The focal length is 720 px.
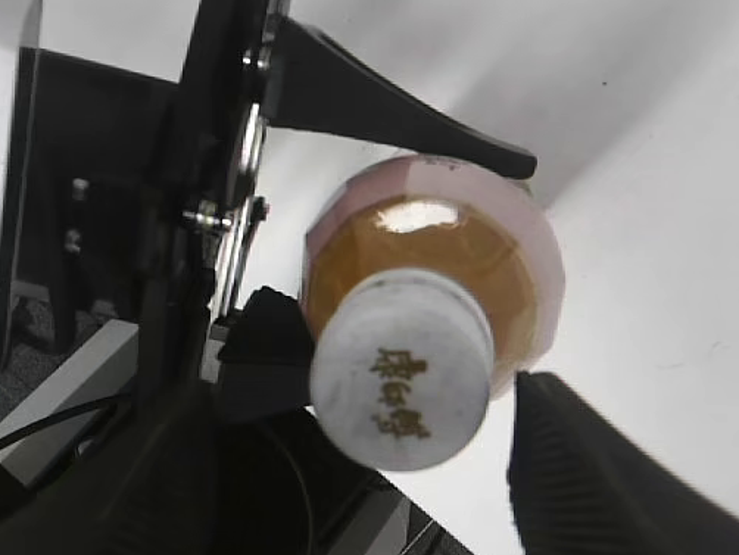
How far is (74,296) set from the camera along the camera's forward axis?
0.559 feet

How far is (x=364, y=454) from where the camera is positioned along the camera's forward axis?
10.9cm

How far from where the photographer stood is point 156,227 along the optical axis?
15.5 centimetres

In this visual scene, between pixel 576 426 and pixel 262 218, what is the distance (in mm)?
143

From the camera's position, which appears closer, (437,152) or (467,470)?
(437,152)

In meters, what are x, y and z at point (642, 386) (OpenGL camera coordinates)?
(0.119, -0.048, -0.317)

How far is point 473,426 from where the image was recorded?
0.108 meters

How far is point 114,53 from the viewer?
0.342 meters

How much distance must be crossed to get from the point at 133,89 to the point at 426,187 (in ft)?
0.229

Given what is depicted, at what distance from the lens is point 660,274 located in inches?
12.07

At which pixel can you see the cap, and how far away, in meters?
(404,371), 0.105 meters

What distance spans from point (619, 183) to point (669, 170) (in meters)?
0.020

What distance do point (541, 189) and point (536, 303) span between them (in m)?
0.175

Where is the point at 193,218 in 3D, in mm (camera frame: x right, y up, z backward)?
(-39, 13, -161)

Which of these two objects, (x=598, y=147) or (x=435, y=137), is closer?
(x=435, y=137)

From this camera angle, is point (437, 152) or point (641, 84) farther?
point (641, 84)

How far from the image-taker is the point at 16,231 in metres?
0.119

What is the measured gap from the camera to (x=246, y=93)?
172 millimetres
